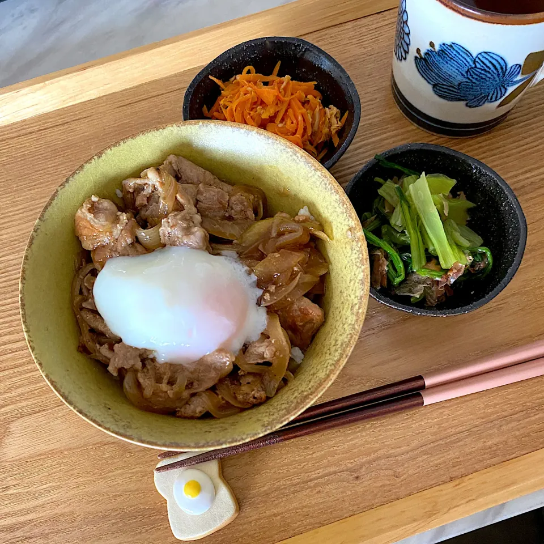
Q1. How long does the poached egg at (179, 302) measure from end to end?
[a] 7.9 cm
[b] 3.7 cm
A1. a

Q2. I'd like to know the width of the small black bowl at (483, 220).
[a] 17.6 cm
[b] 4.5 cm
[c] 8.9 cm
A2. c

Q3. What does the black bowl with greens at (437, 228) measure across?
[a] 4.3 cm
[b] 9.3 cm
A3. b

